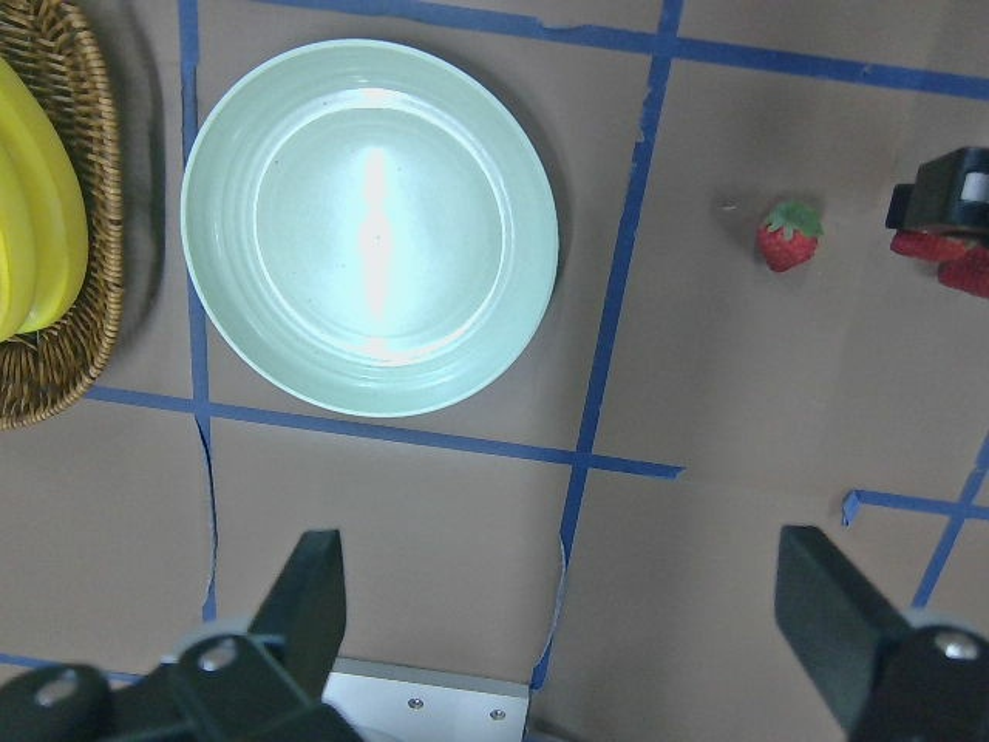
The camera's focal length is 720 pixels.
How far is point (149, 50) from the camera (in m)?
0.365
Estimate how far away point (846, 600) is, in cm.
11.5
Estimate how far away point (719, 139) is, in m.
0.367
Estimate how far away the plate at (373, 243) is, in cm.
37.2
